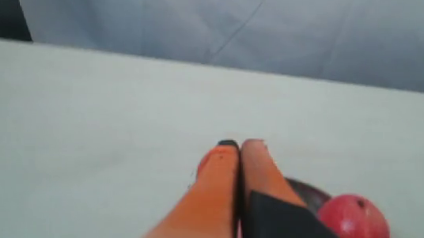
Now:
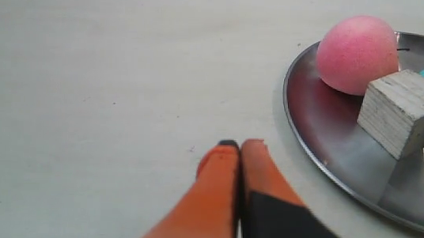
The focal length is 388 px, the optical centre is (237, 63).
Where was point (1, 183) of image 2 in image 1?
out of view
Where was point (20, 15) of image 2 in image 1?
out of view
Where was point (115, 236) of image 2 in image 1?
out of view
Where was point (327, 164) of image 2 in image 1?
out of view
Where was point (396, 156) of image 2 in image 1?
out of view
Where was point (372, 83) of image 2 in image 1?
out of view
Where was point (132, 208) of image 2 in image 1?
out of view
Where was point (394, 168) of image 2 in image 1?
out of view
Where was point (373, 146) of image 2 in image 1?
out of view
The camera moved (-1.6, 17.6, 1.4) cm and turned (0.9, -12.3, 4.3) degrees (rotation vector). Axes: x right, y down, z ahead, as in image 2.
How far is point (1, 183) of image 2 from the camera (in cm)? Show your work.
In image 1: out of view, so can't triangulate
Estimated depth: about 31.2 cm
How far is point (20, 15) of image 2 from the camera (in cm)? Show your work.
In image 1: out of view, so can't triangulate
Estimated depth: about 51.9 cm
